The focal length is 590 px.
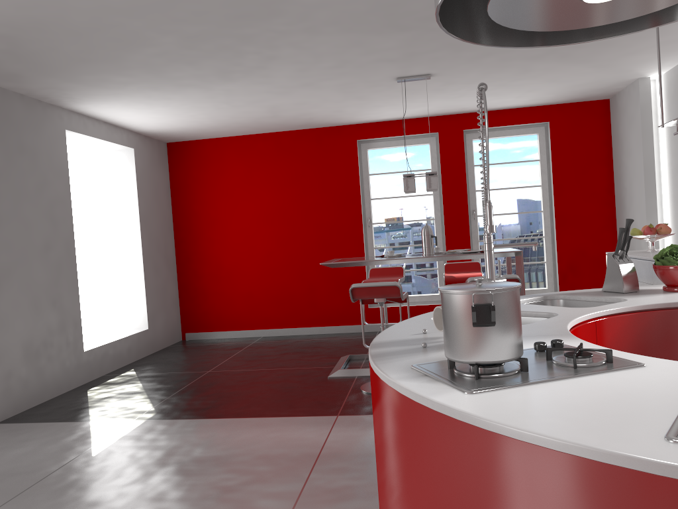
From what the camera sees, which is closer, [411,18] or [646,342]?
[646,342]

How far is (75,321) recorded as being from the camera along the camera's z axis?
5468 millimetres

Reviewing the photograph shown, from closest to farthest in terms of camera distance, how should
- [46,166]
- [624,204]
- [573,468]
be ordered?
[573,468] < [46,166] < [624,204]

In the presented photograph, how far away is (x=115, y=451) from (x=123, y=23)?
2.61m

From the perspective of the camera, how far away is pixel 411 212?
737 centimetres

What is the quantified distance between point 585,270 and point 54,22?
5992 millimetres

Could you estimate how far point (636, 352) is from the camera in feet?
7.33

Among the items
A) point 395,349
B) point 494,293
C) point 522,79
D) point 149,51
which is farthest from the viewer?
point 522,79

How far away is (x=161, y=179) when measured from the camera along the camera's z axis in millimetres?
7473

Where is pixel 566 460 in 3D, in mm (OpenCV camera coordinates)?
(353, 320, 912)

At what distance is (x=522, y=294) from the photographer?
4.86 meters

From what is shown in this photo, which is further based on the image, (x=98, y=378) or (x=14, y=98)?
(x=98, y=378)

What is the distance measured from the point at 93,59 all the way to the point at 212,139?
3389 mm

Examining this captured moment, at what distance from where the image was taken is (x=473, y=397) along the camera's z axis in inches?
46.3

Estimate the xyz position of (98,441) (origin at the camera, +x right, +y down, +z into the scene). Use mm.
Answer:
(-1561, 1216, 3819)

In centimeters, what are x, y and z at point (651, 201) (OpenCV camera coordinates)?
(317, -53, 595)

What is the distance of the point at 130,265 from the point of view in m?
6.86

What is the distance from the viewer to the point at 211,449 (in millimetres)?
3534

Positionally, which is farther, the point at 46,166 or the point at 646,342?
the point at 46,166

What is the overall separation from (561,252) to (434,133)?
6.88 ft

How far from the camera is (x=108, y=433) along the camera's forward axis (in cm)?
397

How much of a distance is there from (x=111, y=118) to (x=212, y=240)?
2.12 meters

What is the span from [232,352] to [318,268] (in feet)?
5.15
